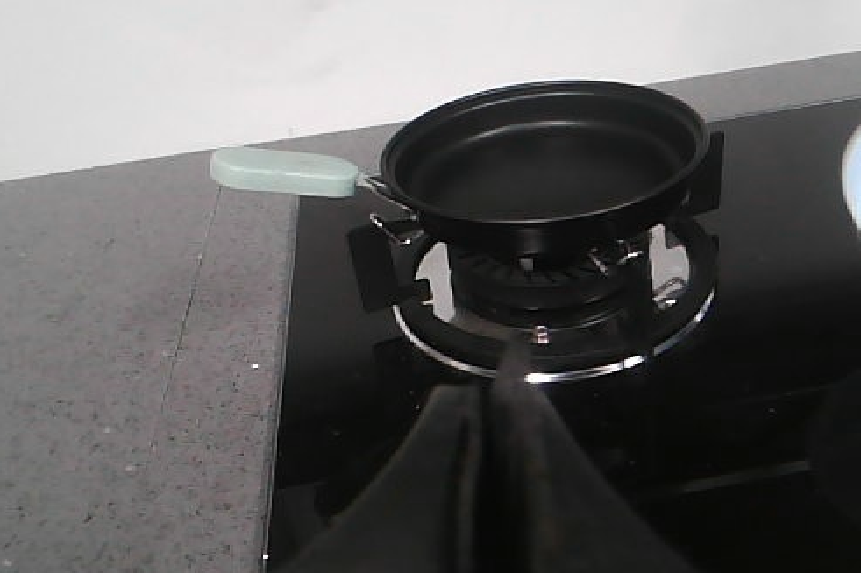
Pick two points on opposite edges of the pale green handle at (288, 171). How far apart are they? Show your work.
Physical size ≈ 6.3 cm
Endpoints: (210, 165), (357, 178)
Size in the image = √((357 − 210)² + (178 − 165)²) = 148 px
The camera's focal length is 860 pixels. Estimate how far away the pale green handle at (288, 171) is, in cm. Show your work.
Depth = focal length × physical size ÷ size in the image = 860 × 6.3 ÷ 148 = 36.6 cm
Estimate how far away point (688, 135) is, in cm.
43.7
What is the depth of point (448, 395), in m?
0.115
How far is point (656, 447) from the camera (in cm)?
36.9
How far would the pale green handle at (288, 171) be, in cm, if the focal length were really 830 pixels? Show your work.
Depth = focal length × physical size ÷ size in the image = 830 × 6.3 ÷ 148 = 35.3 cm
